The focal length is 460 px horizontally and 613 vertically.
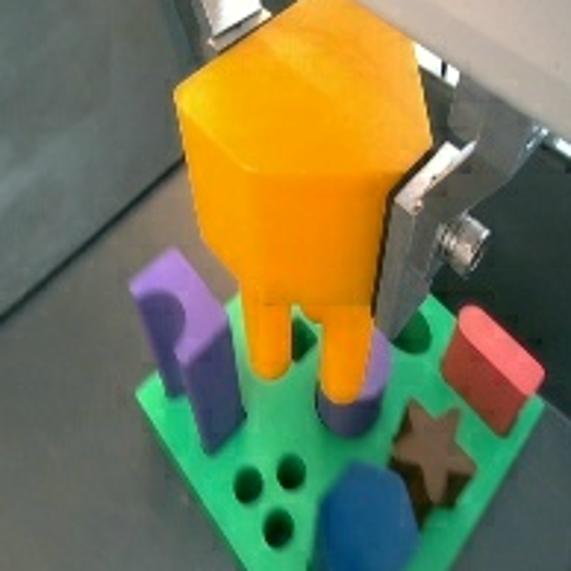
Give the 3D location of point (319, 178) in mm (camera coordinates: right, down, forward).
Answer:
(8, -19, 110)

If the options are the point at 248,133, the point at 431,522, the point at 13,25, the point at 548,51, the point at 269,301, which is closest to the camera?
the point at 548,51

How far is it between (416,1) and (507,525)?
14.57 inches

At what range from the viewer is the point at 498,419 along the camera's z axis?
333 millimetres

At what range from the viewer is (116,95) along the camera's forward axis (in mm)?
519

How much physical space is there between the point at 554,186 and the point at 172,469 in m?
0.34

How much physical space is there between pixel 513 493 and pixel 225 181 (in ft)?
1.16

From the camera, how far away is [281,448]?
1.112ft

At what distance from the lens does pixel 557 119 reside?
6.5cm

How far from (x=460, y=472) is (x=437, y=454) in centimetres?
1.6

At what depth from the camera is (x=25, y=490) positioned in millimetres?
376

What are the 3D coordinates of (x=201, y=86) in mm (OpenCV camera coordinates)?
(-24, -42, 132)

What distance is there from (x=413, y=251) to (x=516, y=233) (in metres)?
0.31

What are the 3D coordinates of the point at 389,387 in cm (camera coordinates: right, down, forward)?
(8.3, 6.1, 36.1)

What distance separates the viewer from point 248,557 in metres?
0.30

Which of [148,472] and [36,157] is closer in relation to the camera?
[148,472]

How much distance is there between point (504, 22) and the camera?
0.07 m

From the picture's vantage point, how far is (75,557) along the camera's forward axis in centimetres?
35.1

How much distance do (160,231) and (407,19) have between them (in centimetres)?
46.0

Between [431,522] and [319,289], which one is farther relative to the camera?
[431,522]

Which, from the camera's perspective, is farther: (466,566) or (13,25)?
(13,25)

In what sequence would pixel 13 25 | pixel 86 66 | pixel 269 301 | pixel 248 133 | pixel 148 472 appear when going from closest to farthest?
pixel 248 133 → pixel 269 301 → pixel 148 472 → pixel 13 25 → pixel 86 66

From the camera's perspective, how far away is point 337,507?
0.720ft
